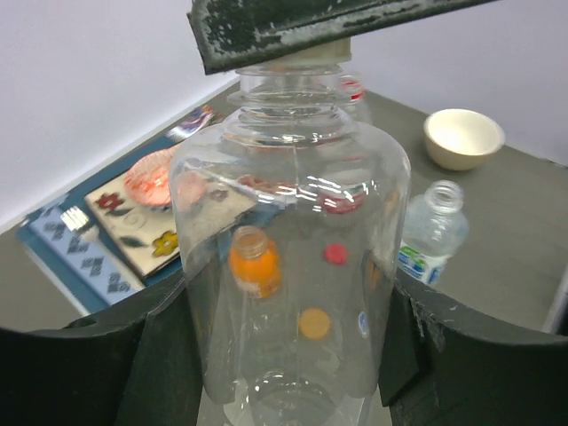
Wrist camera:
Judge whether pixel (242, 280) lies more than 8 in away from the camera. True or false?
False
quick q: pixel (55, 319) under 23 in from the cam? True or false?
True
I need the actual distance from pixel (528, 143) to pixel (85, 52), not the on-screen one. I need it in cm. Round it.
80 cm
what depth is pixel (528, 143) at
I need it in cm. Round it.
65 cm
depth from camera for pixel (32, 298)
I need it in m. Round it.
0.48 m
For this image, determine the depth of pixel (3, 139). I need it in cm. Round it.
52 cm
